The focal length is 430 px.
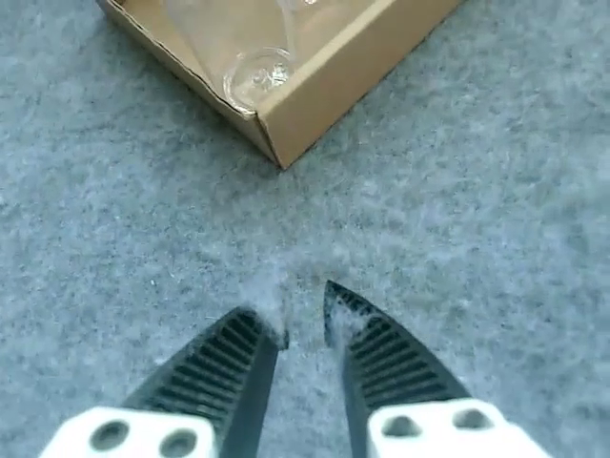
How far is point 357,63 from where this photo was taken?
15.7cm

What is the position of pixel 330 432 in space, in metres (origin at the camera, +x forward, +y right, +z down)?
(0.143, 0.008, 0.067)

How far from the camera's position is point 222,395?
0.090 meters

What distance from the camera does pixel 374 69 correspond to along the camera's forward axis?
0.558 feet

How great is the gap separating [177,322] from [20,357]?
0.067m

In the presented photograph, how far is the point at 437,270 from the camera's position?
153 mm

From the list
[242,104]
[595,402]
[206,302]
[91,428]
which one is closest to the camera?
[91,428]

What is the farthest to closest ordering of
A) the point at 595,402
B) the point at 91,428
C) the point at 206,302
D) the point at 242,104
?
the point at 242,104 > the point at 206,302 > the point at 595,402 > the point at 91,428

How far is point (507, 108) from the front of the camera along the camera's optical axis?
0.549 feet

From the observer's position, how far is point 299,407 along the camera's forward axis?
0.148 metres

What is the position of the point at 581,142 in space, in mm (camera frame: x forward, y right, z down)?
(158, 101, -32)

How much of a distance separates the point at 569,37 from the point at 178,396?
0.191m

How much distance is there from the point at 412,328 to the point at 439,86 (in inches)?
3.85

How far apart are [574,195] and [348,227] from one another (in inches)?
3.16

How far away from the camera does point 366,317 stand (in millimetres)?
101

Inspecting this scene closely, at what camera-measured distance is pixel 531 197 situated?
15.5cm

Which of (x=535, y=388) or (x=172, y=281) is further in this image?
(x=172, y=281)

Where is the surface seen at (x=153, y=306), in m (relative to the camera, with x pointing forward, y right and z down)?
(0.169, -0.059, 0.030)

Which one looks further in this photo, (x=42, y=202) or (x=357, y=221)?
(x=42, y=202)

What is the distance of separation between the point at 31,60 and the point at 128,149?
0.087 m

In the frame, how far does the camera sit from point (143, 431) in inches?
2.92

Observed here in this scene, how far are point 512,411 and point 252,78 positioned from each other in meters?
0.164
